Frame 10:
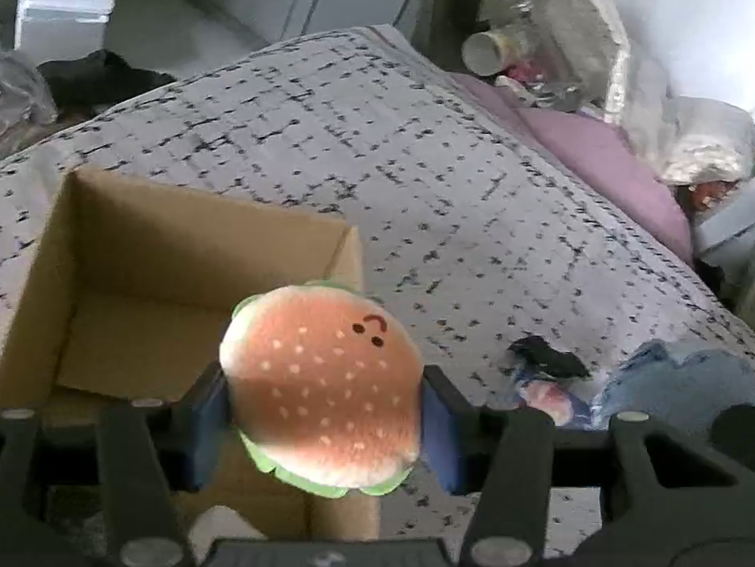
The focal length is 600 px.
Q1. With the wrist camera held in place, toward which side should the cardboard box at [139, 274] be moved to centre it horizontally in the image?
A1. Right.

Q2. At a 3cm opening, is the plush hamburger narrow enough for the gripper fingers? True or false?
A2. False.

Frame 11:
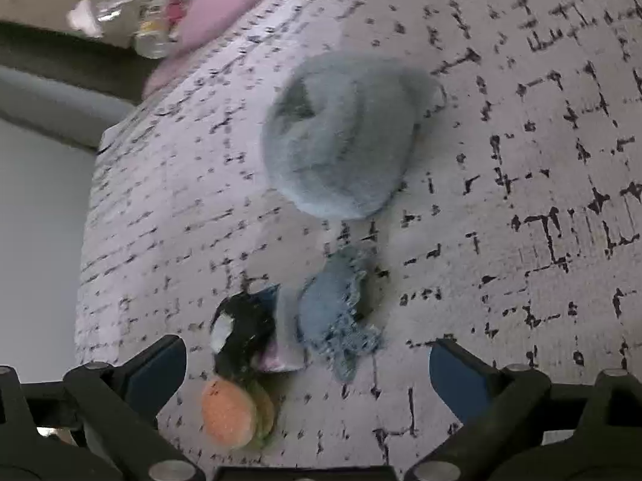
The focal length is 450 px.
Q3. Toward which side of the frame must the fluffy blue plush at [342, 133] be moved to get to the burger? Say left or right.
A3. Left.

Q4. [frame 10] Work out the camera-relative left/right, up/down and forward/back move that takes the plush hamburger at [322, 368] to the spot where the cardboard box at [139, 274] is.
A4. 10.2cm to the left; 0.7cm up; 19.4cm forward.

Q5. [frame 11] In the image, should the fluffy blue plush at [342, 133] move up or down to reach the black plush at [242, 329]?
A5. Down.

